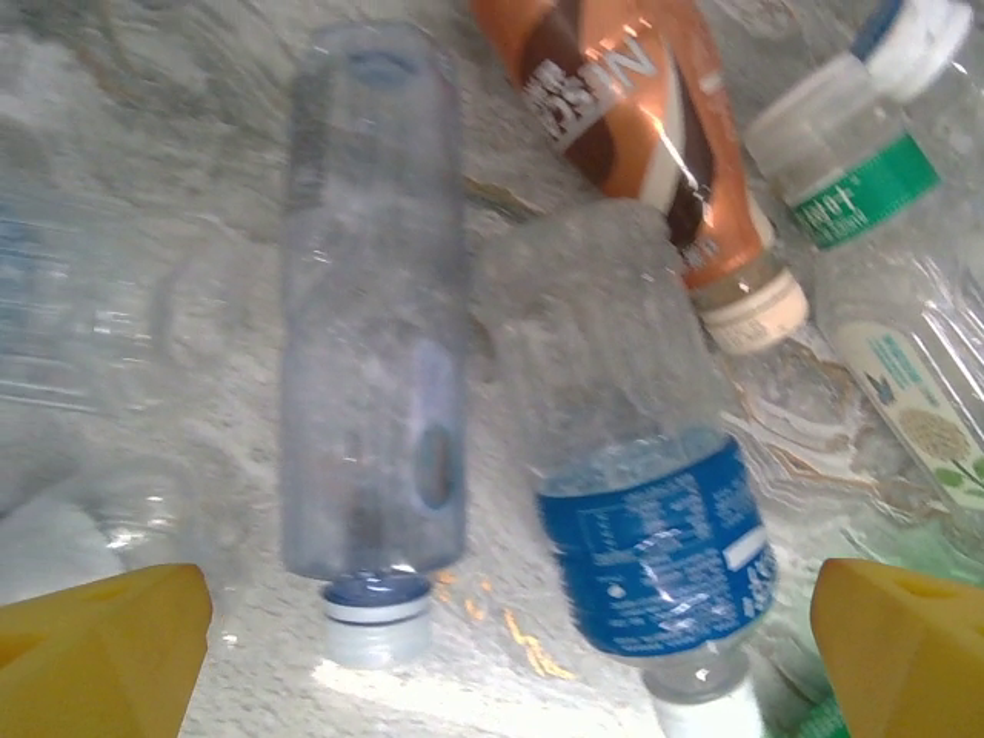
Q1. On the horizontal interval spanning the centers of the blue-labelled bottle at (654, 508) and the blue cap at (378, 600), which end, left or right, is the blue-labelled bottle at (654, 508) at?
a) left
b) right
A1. b)

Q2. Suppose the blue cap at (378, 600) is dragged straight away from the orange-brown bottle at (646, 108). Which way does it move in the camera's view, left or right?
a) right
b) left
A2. b)

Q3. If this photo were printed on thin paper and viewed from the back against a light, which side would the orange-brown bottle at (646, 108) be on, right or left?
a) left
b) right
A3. a)

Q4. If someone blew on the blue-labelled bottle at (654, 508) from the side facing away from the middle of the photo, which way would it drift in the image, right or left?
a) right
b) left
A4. b)

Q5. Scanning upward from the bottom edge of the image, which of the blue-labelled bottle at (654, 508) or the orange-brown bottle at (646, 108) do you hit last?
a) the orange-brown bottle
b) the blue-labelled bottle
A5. a)

